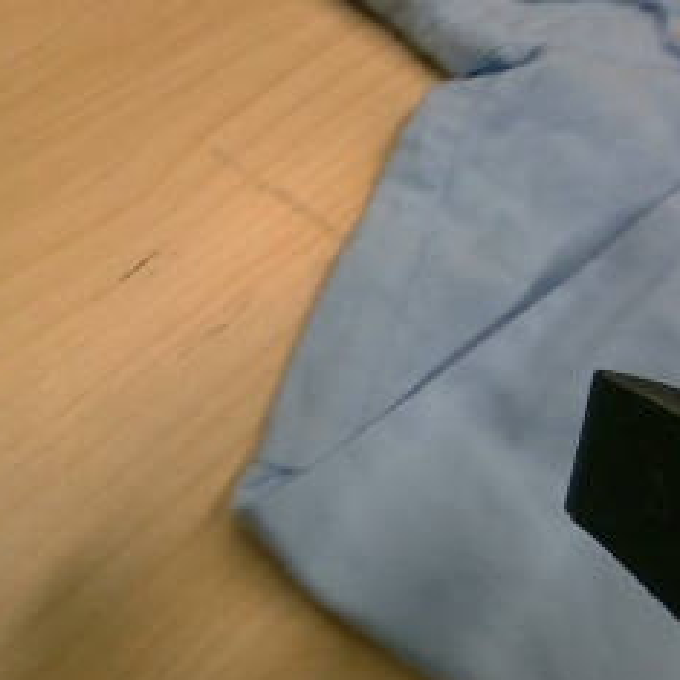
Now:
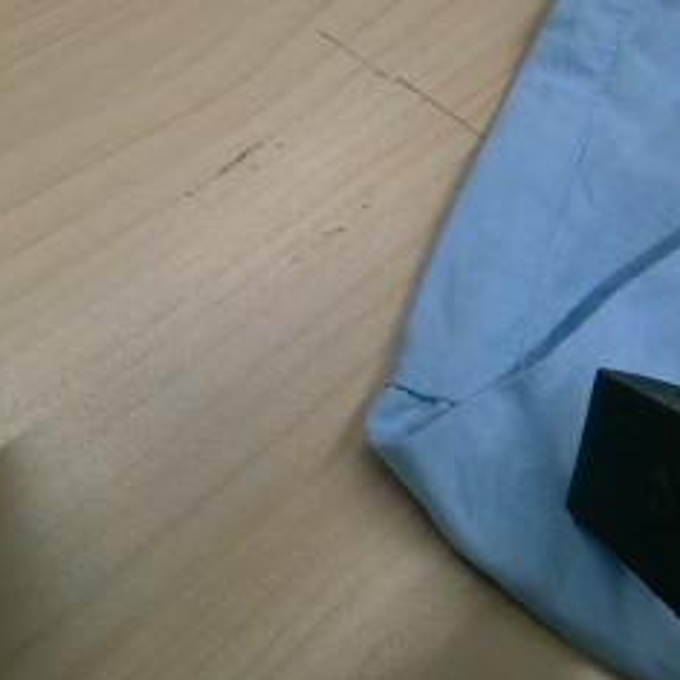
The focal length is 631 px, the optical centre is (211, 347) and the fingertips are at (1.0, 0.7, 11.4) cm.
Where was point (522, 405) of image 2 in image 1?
[358, 470]
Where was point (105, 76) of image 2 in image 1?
[26, 193]
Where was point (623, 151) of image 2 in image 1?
[454, 256]
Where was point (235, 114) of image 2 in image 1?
[138, 225]
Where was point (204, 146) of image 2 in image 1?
[109, 255]
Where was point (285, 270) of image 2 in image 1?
[174, 364]
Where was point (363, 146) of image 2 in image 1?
[244, 251]
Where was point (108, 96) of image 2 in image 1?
[28, 211]
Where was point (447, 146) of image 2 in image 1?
[315, 249]
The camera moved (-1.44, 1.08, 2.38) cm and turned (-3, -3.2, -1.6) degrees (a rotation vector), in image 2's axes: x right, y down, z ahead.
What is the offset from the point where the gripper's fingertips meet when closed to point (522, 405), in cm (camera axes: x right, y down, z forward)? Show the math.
In image 1: (358, 470)
Lens distortion: small
With the camera's turn undone = (358, 470) rotated by (3, 3.2, 1.6) degrees = (391, 442)
Parallax in x = 391 - 522 = -131 px
Pixels from centre = 391 - 211 = 180 px
Depth = (focal length * move right - pixels from centre * move ahead) / parallax = (631 * (-1.44) - 180 * 2.38) / (-131) = (-908.64 - 428.4) / (-131) = -1337.04 / (-131) = 10.2 cm
Right of the camera = (x - centre x) * depth / focal length = (522 - 211) * 10.2 / 631 = 5.0 cm
Down from the camera = (y - centre y) * depth / focal length = (405 - 347) * 10.2 / 631 = 0.9 cm
From the fingertips = (right, down, depth) - fingertips = (5.0, 0.9, 10.2) - (1.0, 0.7, 11.4) = (4.0, 0.2, -1.2) cm
Would closing now pinch that exact spot? maybe
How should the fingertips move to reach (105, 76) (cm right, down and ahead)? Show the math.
In image 1: (26, 193)
Lens distortion: small
With the camera's turn undone = (26, 193) rotated by (3, 3.2, 1.6) degrees = (66, 155)
Parallax in y = 155 - 76 = 79 px
Pixels from centre = 155 - 347 = -192 px
Depth = (focal length * move down - pixels from centre * move ahead) / parallax = (631 * 1.08 - (-192) * 2.38) / 79 = (681.48 - (-456.96)) / 79 = 1138.44 / 79 = 14.4 cm
Right of the camera = (x - centre x) * depth / focal length = (105 - 211) * 14.4 / 631 = -2.4 cm
Down from the camera = (y - centre y) * depth / focal length = (76 - 347) * 14.4 / 631 = -6.2 cm
From the fingertips = (right, down, depth) - fingertips = (-2.4, -6.2, 14.4) - (1.0, 0.7, 11.4) = (-3.4, -6.9, 3.0) cm
Would closing now pinch that exact spot? no
